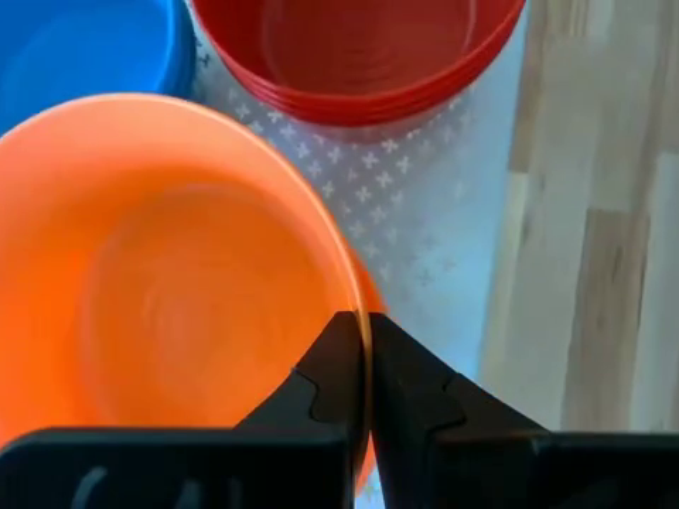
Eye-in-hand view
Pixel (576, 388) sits 12.6 inches from the camera.
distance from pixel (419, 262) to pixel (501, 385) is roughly 7.1 inches
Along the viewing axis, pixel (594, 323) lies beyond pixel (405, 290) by 5.4 inches.
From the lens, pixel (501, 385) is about 12.8 inches away.
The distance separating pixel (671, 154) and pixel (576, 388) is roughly 7.3 inches.
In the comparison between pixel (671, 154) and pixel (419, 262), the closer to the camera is pixel (419, 262).
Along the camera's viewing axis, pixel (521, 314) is 13.1 inches out.
